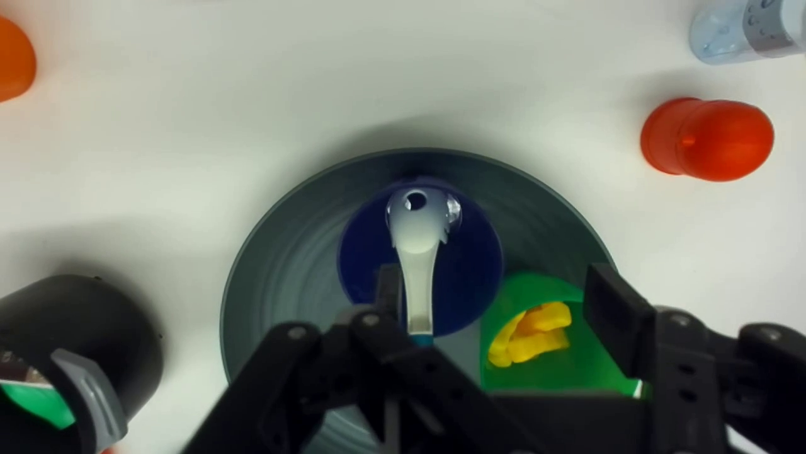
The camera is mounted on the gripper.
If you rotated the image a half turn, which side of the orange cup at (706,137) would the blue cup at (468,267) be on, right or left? right
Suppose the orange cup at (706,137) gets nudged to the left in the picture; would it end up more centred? yes
